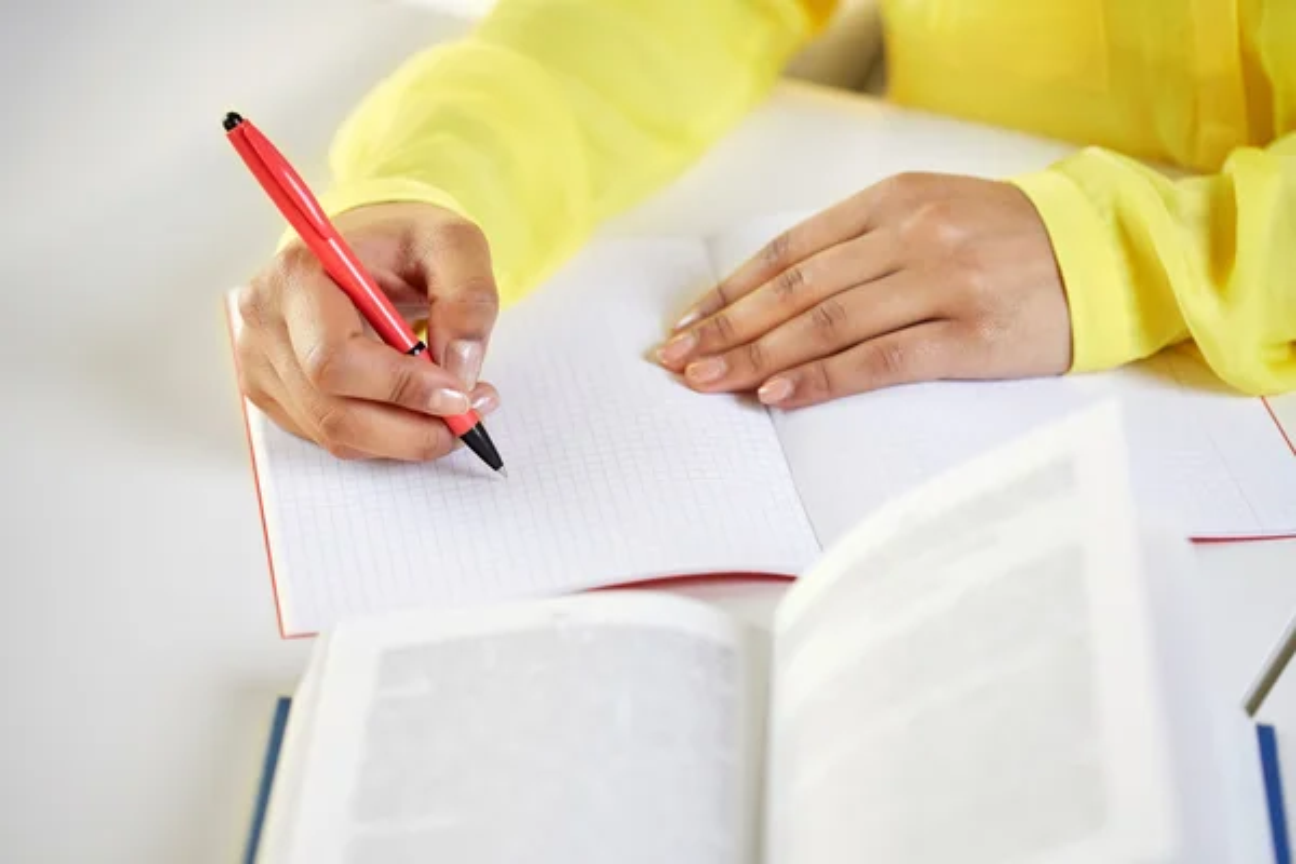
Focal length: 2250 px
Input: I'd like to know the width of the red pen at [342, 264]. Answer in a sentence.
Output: The red pen at [342, 264] is roughly 0.9 centimetres across.
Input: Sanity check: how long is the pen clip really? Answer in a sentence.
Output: Based on the photo, the length of the pen clip is estimated at 4.2 centimetres.
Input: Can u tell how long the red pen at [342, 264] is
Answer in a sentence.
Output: In the real world, the longest dimension of the red pen at [342, 264] is about 13.1 centimetres.
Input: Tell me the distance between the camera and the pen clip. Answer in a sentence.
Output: Relative to the camera, the pen clip sits at a depth of 63.8 centimetres.
